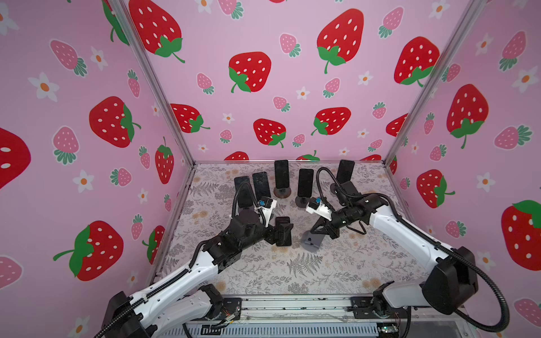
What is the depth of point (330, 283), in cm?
81.6
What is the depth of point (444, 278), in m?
0.41
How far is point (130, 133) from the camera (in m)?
0.77
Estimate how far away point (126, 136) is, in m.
0.74
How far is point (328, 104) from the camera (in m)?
1.00
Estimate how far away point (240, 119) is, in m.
1.06
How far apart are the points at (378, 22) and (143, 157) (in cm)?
104.0
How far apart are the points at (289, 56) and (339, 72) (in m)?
0.23
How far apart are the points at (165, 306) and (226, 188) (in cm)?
70.8
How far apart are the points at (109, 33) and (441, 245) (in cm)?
113.3
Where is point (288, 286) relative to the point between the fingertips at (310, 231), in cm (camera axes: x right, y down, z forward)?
-7.8, 22.4, 4.3
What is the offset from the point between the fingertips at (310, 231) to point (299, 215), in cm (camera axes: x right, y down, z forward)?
-1.7, -2.0, 24.1
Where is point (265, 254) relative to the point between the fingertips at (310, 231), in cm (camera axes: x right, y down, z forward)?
-17.4, 13.0, 12.3
